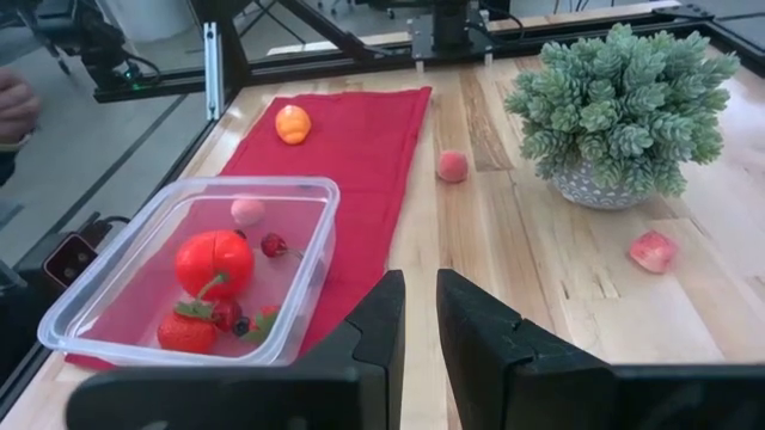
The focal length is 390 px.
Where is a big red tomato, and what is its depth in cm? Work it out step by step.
Position in the image: (213, 257)
Edge pixels: (176, 265), (254, 265)
Size in the image = 254 − 176 = 78 px
True size ≈ 5.8 cm
Depth = focal length × true size / size in the image = 390 × 5.8 / 78 = 29.0 cm
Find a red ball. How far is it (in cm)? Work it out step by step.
Position in the image: (452, 160)
Edge pixels: (453, 151), (453, 182)
Size in the image = 182 − 151 = 31 px
True size ≈ 3.2 cm
Depth = focal length × true size / size in the image = 390 × 3.2 / 31 = 40.3 cm
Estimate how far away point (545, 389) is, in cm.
4.8
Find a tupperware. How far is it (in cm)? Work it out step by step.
Position in the image: (99, 323)
Edge pixels: (86, 271), (326, 271)
Size in the image = 326 − 86 = 240 px
True size ≈ 16.9 cm
Depth = focal length × true size / size in the image = 390 × 16.9 / 240 = 27.5 cm
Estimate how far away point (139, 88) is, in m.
0.68
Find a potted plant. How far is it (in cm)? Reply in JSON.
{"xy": [619, 105], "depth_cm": 26.4}
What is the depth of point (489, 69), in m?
0.58
